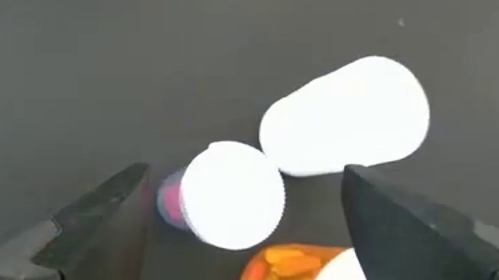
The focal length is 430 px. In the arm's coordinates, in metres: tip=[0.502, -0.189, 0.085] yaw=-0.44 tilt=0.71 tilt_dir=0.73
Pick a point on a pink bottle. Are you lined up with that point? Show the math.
Pink bottle: at (230, 194)
Where the gripper would land if lowered straight down: (246, 182)
Error right in the image ≈ -0.004 m
Error up in the image ≈ -0.003 m
Image right, in the arm's axes = (cos(yaw), sin(yaw)) = (cos(-0.44), sin(-0.44)) = (0.905, -0.426)
Image up, in the arm's axes = (-sin(yaw), cos(yaw)) = (0.426, 0.905)
Move = error right × image right + error up × image up = -0.004 × (0.905, -0.426) + (-0.003) × (0.426, 0.905) = (-0.005, -0.001) m
Goal = tip + move = (0.502, -0.189) + (-0.005, -0.001) = (0.497, -0.190) m
Distance to move = √((-0.005)² + (-0.001)²) = 0.005 m
Lined up (within 0.02 m)? 0.005 < 0.02, so yes
